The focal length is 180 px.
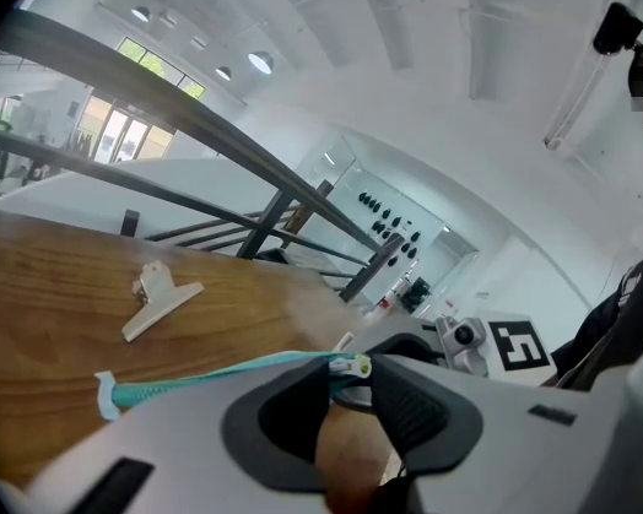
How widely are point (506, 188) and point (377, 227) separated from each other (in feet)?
9.279

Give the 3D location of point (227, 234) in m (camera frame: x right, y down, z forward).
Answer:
(-1.186, -0.282, 2.245)

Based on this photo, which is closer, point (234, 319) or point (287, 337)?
point (234, 319)

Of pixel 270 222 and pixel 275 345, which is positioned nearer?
pixel 275 345

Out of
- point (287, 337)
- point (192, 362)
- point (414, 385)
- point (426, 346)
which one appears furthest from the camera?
point (287, 337)

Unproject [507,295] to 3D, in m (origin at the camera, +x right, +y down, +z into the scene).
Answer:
(1.859, 0.373, 1.286)

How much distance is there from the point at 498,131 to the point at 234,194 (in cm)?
340.7

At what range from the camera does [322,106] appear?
3102 millimetres

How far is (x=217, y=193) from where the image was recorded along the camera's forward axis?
74.27 inches

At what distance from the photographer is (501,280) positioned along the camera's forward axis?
1.600 meters

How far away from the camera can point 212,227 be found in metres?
2.067

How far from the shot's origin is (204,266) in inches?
15.75

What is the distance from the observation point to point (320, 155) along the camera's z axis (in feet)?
11.479

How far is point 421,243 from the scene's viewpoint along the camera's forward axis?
353.1cm

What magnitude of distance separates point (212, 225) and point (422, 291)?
4952 millimetres

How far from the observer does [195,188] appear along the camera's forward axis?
166.9 centimetres

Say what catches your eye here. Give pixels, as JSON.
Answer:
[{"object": "teal tape", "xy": [212, 374]}]

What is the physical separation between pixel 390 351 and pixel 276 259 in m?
2.657
